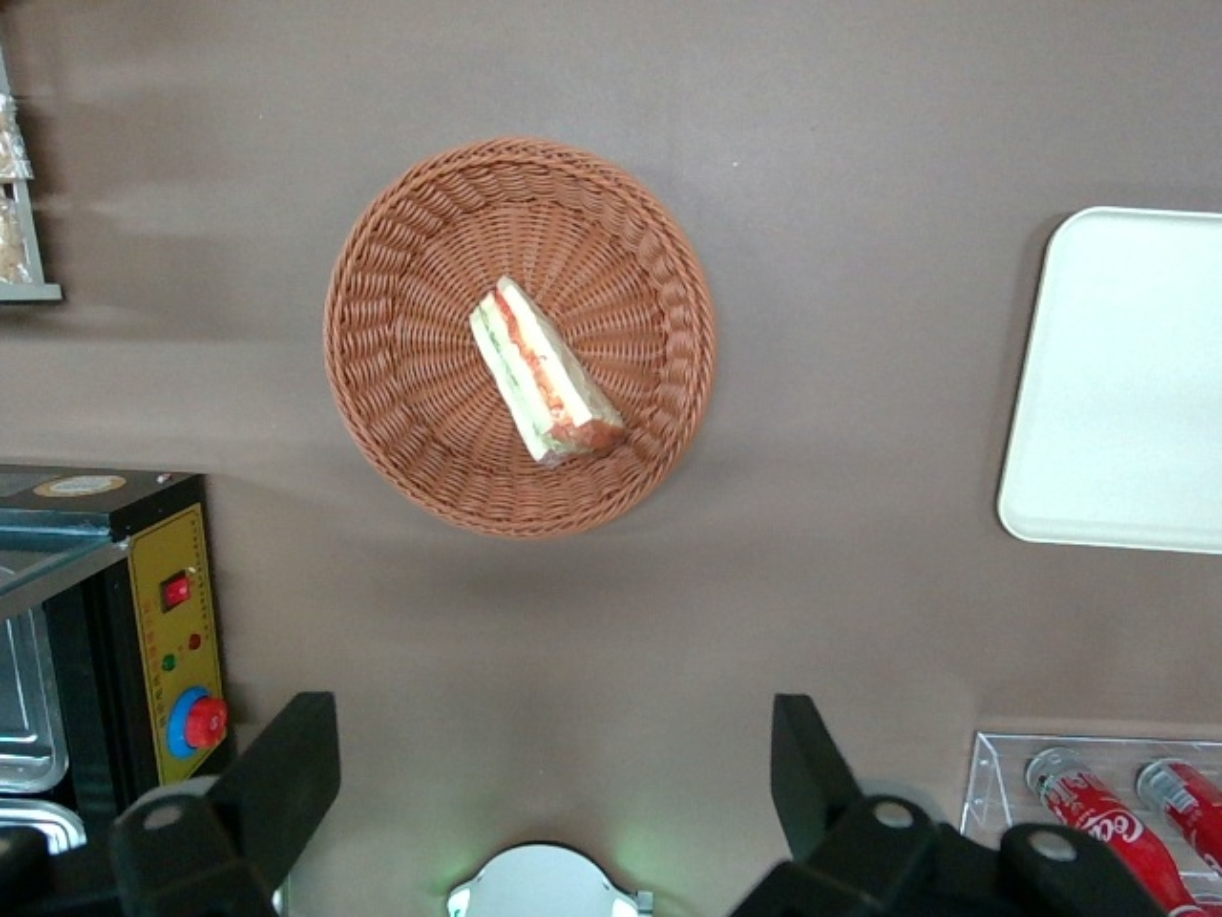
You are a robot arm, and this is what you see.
1. What distance is the sandwich at (541, 371) from the camera at? (in millimeters)
Around 510 mm.
2. I'd like to know the distance between the basket at (401, 268) and the tray at (1127, 383). (in millimeters)
Around 580 mm.
3. Could you tell me whether the basket at (401, 268) would fit into a gap 700 mm wide? True or false?
True.
4. distance camera the tray at (1127, 383)
(in millimeters)
Around 585 mm.
